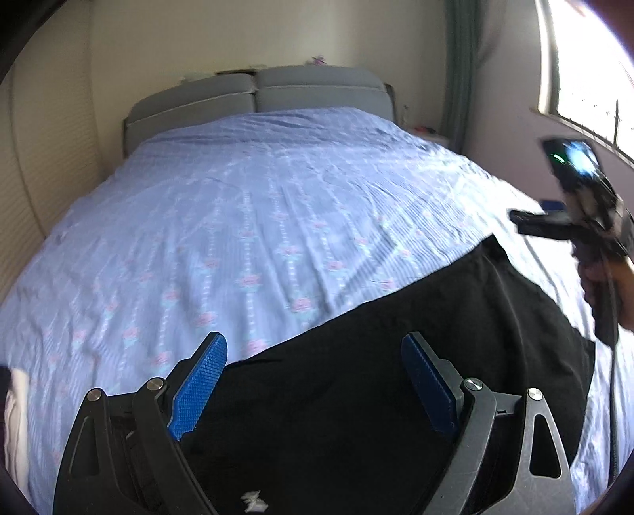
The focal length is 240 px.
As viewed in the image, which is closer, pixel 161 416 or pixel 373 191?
pixel 161 416

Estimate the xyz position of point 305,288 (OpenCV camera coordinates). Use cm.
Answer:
(-1.0, 2.1, 26.6)

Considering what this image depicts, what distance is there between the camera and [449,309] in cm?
23.0

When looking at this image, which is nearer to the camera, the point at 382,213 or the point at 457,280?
the point at 457,280

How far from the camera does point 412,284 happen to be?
0.260 meters

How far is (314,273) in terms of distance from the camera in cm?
28.4

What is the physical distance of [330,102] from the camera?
48.72 inches

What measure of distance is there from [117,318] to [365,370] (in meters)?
0.292

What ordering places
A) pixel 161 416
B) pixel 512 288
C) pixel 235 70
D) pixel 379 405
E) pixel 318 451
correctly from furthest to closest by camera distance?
1. pixel 235 70
2. pixel 512 288
3. pixel 379 405
4. pixel 318 451
5. pixel 161 416

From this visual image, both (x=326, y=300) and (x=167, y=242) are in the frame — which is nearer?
(x=326, y=300)

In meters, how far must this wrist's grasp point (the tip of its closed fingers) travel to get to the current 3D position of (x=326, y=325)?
0.086

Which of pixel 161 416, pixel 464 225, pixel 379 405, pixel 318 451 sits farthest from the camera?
pixel 464 225

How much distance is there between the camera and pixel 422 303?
236 mm

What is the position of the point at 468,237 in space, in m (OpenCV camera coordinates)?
(0.261, -0.054, 0.350)

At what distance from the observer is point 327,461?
0.126m

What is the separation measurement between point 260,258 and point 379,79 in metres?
1.752

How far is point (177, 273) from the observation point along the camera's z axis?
283 millimetres

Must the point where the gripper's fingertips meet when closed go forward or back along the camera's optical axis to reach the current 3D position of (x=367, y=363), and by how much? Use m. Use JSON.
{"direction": "forward", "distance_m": 0.053}

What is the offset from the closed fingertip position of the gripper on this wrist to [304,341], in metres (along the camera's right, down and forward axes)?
(-0.008, 0.026, 0.069)

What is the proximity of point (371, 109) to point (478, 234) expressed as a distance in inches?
53.05

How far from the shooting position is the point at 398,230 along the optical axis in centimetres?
35.6

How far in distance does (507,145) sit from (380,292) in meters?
1.749

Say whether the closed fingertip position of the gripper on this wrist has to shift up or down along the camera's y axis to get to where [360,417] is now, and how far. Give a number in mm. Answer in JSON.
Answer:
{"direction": "down", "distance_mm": 71}

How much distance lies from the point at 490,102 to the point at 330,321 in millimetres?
1978

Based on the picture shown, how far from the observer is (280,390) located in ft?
0.534

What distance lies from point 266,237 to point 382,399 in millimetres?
253

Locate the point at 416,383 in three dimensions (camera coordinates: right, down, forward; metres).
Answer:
(0.043, 0.048, 0.088)
